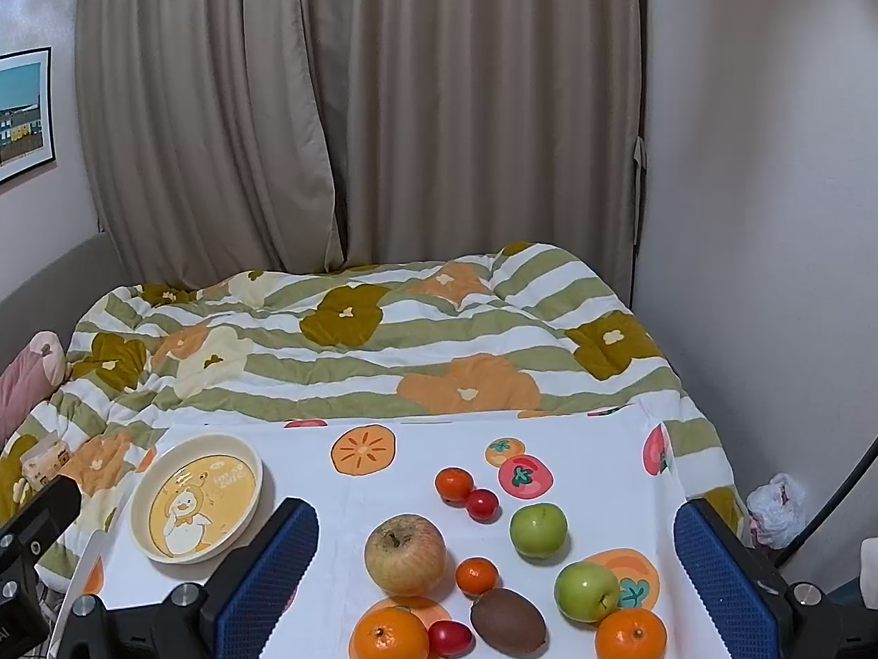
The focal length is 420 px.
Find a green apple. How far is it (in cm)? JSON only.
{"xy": [540, 528], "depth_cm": 35.4}
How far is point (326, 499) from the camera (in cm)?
43.0
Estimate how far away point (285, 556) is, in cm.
9.2
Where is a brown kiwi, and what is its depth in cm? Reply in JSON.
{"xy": [501, 615], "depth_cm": 29.7}
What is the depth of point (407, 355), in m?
0.955
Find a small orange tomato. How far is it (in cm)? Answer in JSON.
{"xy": [475, 574], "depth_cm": 33.2}
